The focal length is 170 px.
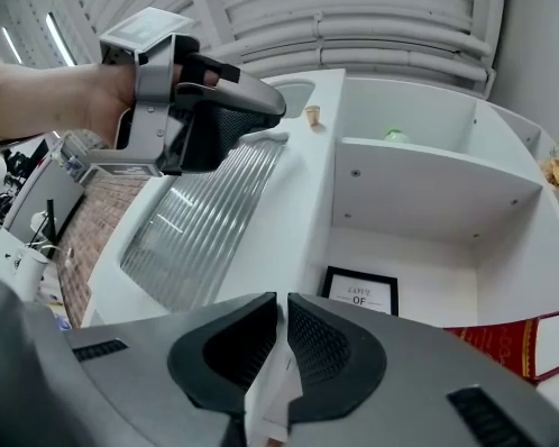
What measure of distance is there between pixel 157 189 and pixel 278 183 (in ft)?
0.657

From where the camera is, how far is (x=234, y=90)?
12.0 centimetres

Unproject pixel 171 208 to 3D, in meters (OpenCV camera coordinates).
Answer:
(-0.153, -0.019, 0.217)

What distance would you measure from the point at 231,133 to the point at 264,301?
168 millimetres

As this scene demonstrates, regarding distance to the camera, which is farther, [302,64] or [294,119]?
[302,64]

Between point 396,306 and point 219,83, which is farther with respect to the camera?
point 396,306

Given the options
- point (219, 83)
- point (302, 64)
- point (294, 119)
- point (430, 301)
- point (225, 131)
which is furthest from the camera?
point (302, 64)

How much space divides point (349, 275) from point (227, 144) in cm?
32.4

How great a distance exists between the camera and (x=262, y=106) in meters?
0.141

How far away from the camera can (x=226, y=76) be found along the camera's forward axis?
0.370ft

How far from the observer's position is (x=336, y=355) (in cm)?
6.4

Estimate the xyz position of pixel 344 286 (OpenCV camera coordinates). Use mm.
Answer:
(128, 129, 320)

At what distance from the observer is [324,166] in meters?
0.168

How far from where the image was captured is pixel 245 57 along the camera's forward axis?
933 mm

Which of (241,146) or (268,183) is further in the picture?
(241,146)

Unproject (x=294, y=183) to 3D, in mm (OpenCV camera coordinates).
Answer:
(15, -40, 166)

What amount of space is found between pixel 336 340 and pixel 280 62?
3.998 ft

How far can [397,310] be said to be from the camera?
0.868ft

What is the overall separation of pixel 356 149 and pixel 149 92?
0.238 m

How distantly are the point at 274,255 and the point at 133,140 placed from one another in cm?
14.1

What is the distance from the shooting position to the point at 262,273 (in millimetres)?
131

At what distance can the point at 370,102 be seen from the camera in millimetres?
363

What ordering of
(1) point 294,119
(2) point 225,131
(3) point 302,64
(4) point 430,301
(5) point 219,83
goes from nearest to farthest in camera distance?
(5) point 219,83 < (2) point 225,131 < (1) point 294,119 < (4) point 430,301 < (3) point 302,64
